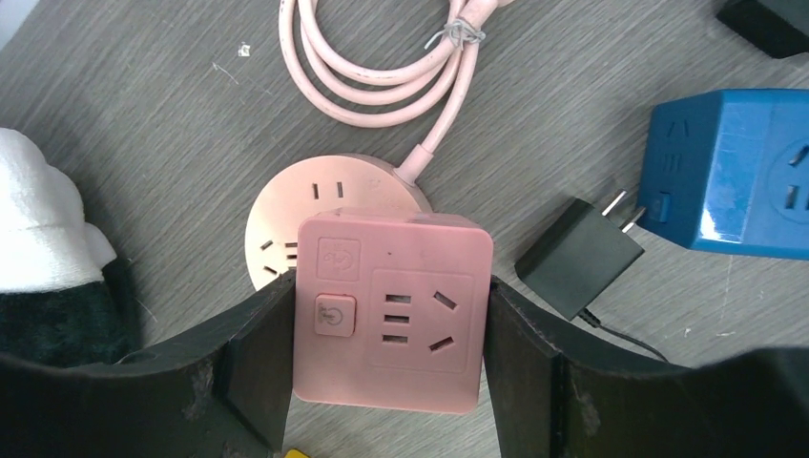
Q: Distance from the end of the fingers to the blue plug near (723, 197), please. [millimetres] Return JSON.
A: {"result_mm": 123}
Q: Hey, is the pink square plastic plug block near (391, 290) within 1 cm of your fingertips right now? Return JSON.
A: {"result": false}
